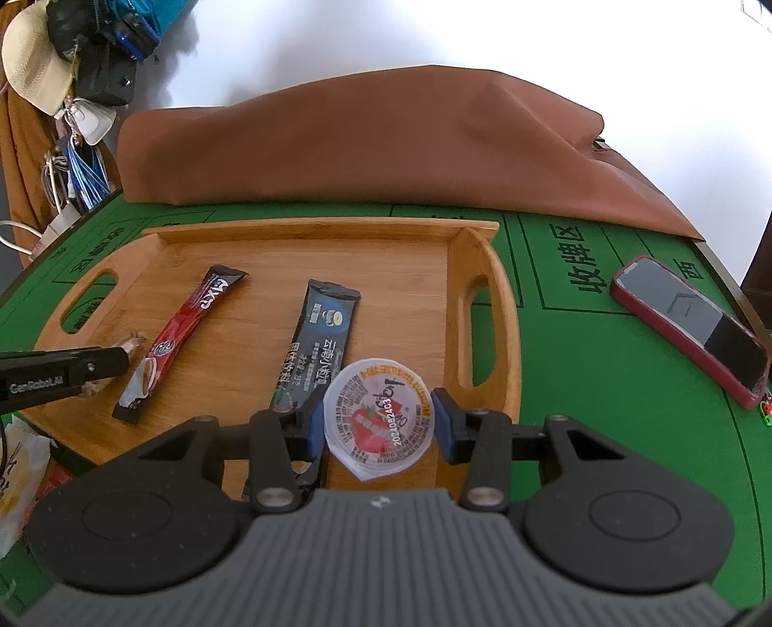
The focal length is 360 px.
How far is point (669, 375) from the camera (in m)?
0.186
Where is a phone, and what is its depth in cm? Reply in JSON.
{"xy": [690, 323], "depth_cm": 20.1}
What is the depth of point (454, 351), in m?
0.201
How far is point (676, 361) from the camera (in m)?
0.193
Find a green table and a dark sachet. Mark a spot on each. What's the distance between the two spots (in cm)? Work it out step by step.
Green table: at (579, 366), depth ≈ 20.4 cm
Dark sachet: at (319, 347), depth ≈ 20.0 cm
Offset in the image plane ≈ 16.2 cm
Depth offset = 20.4 - 20.0 = 0.4 cm
Total distance = √(offset in the image plane² + depth offset²) = √(16.2² + 0.4²) = 16.2 cm
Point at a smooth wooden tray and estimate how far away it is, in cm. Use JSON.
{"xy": [241, 241], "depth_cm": 32.3}
